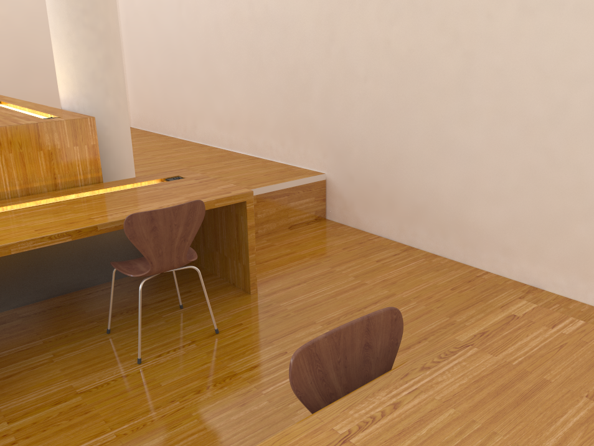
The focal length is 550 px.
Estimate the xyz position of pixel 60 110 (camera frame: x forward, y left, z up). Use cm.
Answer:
(347, 150, 71)

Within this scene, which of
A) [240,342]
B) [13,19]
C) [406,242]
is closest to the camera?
[240,342]

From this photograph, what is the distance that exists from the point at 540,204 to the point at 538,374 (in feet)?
6.47

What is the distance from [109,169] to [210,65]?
2063mm

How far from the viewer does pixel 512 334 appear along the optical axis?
4.90 feet

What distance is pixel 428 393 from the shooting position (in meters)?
1.25

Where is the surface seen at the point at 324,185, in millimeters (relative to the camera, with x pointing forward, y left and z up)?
(4387, -215, 294)

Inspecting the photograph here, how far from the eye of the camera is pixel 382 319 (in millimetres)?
1442

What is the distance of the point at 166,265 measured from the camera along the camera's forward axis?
2500 millimetres

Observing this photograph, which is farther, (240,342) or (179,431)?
(240,342)

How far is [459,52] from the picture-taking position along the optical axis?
3245 mm

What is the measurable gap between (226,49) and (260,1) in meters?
0.67

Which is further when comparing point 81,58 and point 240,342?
point 81,58

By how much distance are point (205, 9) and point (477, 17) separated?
295 cm

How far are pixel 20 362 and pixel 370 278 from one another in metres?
1.91

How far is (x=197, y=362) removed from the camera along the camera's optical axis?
2.49 m

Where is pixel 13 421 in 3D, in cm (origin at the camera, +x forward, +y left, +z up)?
(212, 109, -76)

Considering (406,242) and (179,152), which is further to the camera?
(179,152)

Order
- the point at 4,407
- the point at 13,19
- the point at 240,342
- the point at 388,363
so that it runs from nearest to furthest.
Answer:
the point at 388,363 → the point at 4,407 → the point at 240,342 → the point at 13,19

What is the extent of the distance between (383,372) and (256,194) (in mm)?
2629

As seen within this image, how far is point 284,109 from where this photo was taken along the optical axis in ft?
15.1

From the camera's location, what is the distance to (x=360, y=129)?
13.1ft

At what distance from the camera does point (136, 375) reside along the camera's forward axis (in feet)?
7.88
